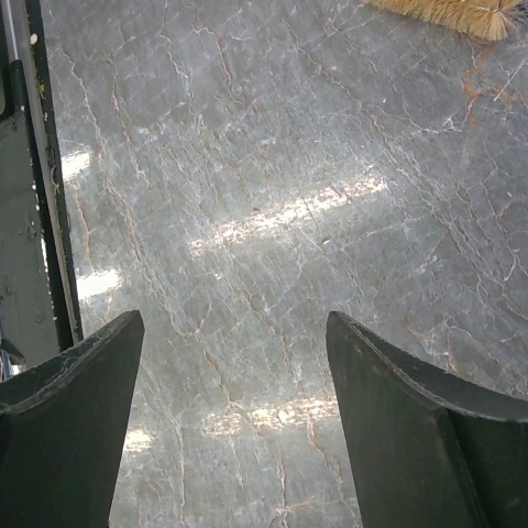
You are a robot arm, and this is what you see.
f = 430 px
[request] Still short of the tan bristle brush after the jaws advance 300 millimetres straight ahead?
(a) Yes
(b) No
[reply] b
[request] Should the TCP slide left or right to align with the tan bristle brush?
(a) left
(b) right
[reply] b
